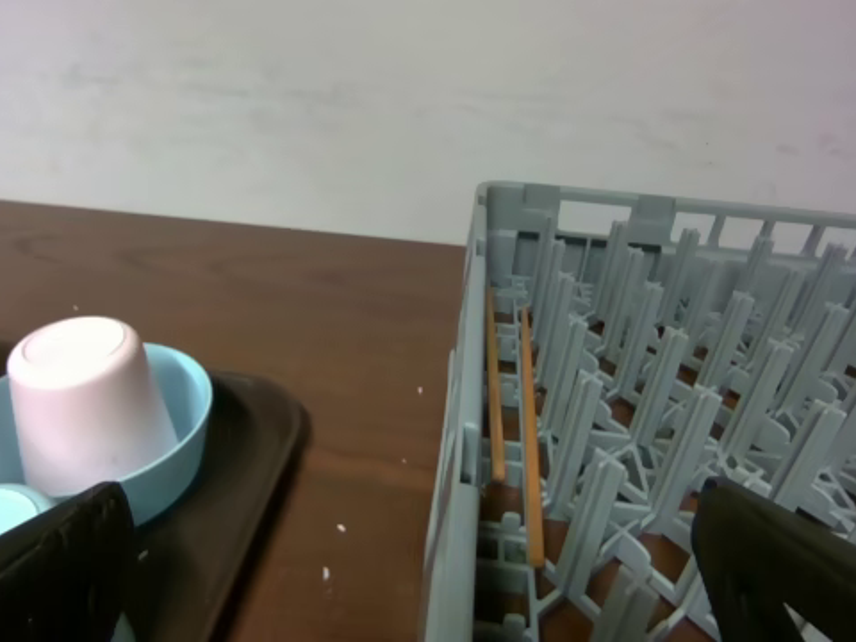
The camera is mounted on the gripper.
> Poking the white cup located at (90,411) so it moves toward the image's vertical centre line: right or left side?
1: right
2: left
2
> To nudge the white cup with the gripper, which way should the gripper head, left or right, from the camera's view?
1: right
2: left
2
